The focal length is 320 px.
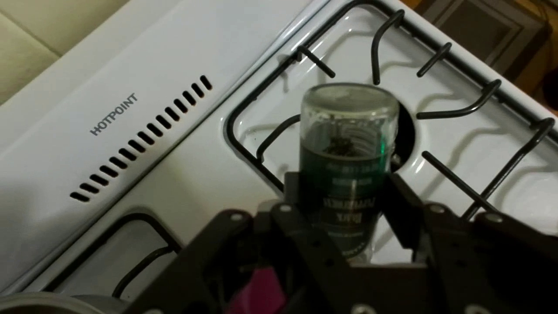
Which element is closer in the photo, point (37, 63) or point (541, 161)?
point (37, 63)

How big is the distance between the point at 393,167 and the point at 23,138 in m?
0.324

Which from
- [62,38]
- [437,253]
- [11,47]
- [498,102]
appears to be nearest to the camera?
[437,253]

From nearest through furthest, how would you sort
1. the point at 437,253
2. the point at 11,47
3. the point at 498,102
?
the point at 437,253 < the point at 11,47 < the point at 498,102

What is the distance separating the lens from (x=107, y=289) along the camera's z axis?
30.9cm

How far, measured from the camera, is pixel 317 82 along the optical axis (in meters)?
0.366

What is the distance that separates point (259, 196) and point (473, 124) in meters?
0.243

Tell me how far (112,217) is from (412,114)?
1.082 feet

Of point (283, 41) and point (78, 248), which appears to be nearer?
point (78, 248)

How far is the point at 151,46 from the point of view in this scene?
250 millimetres

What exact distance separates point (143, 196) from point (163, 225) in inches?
1.47

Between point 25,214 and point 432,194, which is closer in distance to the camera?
point 25,214

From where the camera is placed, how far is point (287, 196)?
0.456 feet

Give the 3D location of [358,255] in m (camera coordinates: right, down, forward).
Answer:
(0.038, 0.049, 0.159)

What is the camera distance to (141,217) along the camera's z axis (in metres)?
0.319

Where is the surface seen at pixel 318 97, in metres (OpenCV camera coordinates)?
(0.017, -0.027, 0.146)

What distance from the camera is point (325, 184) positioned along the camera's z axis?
14.4 cm

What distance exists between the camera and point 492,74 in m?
0.333

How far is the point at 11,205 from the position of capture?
9.45 inches

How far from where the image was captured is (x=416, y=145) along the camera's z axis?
346mm

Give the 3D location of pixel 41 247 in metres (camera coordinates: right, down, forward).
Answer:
(-0.207, 0.078, 0.277)

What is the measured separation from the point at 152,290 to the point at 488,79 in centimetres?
36.9

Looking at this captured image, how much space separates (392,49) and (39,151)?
35.5 cm
